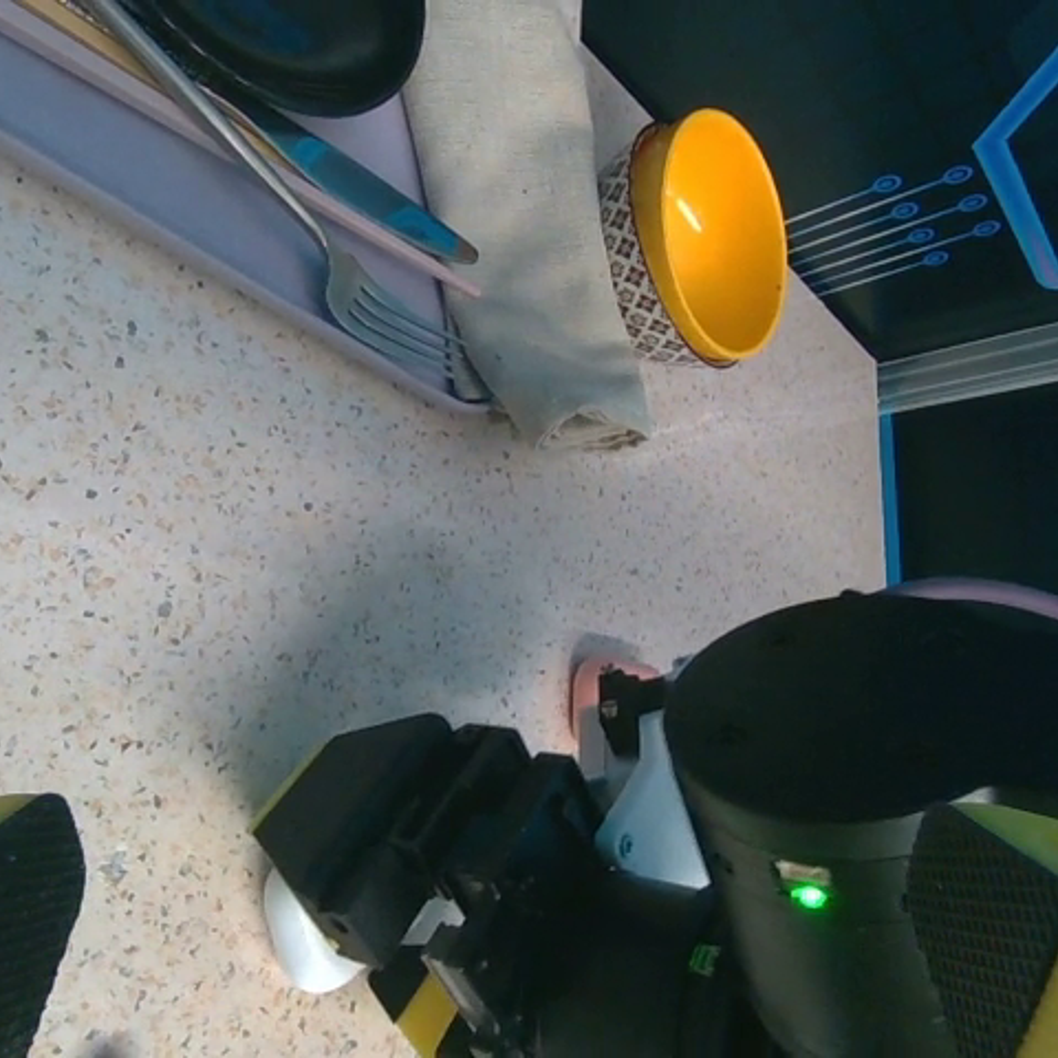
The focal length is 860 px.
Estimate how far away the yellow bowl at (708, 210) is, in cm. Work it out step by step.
Real size ≈ 10.9 cm
Edges: (681, 122), (747, 355)
Size in the image = √((747 − 681)² + (355 − 122)²) = 242 px
Distance = focal length × real size ÷ size in the image = 860 × 10.9 ÷ 242 = 38.7 cm
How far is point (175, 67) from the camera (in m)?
0.255
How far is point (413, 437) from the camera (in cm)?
33.5
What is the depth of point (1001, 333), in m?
0.750
